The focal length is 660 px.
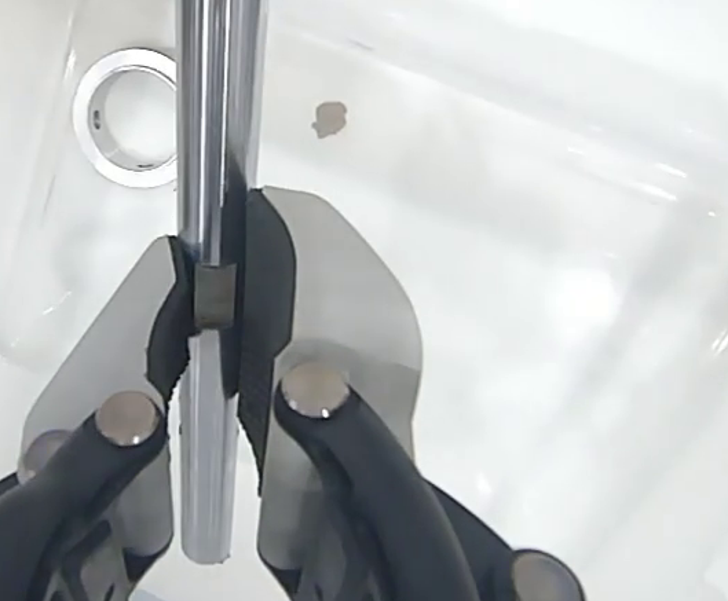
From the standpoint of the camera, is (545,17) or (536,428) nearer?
(545,17)

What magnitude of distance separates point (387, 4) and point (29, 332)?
0.657 ft

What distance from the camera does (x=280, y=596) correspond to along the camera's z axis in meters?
0.331

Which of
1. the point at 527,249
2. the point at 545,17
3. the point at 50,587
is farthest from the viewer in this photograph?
the point at 527,249

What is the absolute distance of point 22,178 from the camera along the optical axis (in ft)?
0.790

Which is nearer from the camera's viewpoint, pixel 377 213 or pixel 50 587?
pixel 50 587

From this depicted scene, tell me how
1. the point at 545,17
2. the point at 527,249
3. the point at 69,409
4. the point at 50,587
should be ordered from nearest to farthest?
the point at 50,587, the point at 69,409, the point at 545,17, the point at 527,249

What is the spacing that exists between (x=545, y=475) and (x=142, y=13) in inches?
9.68

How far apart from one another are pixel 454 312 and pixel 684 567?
0.490 ft

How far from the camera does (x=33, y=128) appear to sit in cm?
23.1

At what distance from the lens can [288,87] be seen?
0.235 meters

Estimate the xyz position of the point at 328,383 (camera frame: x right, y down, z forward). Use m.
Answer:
(-0.005, 0.011, 0.086)

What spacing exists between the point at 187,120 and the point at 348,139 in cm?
14.8

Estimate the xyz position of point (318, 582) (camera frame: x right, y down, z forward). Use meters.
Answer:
(-0.006, 0.035, 0.089)

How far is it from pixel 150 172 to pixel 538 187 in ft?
0.478

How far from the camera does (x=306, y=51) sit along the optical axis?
0.230m

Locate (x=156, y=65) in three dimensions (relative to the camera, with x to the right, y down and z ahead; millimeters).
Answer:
(-77, -84, 227)

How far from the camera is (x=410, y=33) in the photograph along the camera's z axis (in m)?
0.230

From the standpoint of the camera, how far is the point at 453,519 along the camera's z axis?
0.275ft

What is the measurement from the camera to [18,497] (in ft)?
0.239

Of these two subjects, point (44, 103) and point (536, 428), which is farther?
point (536, 428)

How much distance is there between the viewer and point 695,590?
0.322 meters

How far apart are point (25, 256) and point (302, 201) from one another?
0.196 meters
